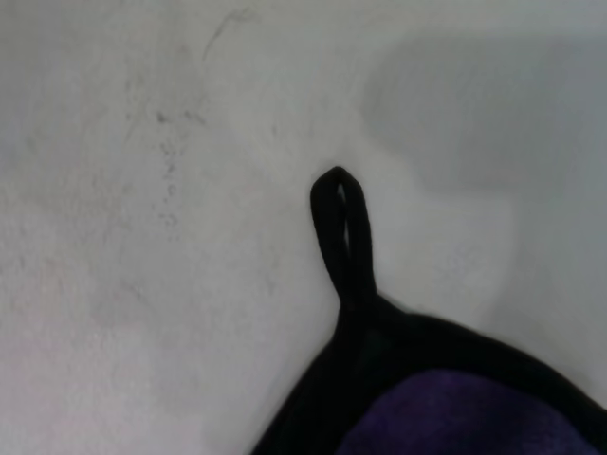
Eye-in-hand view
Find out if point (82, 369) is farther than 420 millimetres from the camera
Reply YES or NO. NO.
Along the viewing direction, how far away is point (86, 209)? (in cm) The z-distance from the camera to point (86, 209) is 17.4 centimetres.
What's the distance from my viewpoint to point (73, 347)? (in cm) The camera is separated from point (73, 347) by 17.4 centimetres.
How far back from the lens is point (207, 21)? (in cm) The camera is separated from point (207, 21) by 17.8 centimetres.
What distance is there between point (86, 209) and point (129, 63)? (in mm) Straight-line distance, point (86, 209) to point (129, 63): 46 millimetres.
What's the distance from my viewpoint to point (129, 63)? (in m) Along the camera's viewing axis, point (129, 63) is 0.175 metres out.
